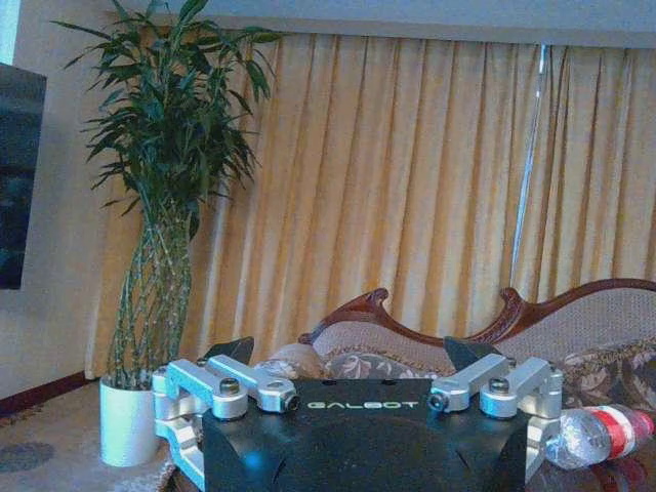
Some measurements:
> What is the depth value of the bottle @ (601,432), in centimetres? Format: JSON
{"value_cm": 47}
> Of the spot at pixel (167,19) and the spot at pixel (339,328), which lies nearer to the camera? Format: JSON
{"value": "spot at pixel (339,328)"}
> Say which is more distant from the camera: the spot at pixel (423,358) or the spot at pixel (50,198). Format: JSON
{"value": "spot at pixel (50,198)"}
> The spot at pixel (376,291): less than 80 centimeters from camera? Format: JSON
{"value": false}
> For this image, determine the depth of the spot at pixel (466,257). [centimetres] Format: JSON
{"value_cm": 229}
> From where this photo was taken, how far away is the spot at pixel (458,229), in centimetres? Format: JSON
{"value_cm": 230}
> Based on this photo, what's the distance between the spot at pixel (423,358) and the bottle @ (601,432), in centimetres? Format: JSON
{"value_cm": 123}
